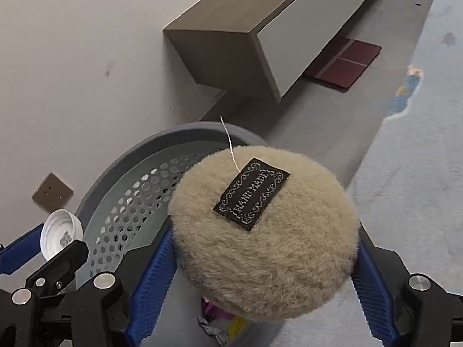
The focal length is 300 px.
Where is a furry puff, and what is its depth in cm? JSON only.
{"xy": [265, 235], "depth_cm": 9.4}
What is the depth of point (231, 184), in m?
0.103
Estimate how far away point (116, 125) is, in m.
0.718
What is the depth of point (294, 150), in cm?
84.3
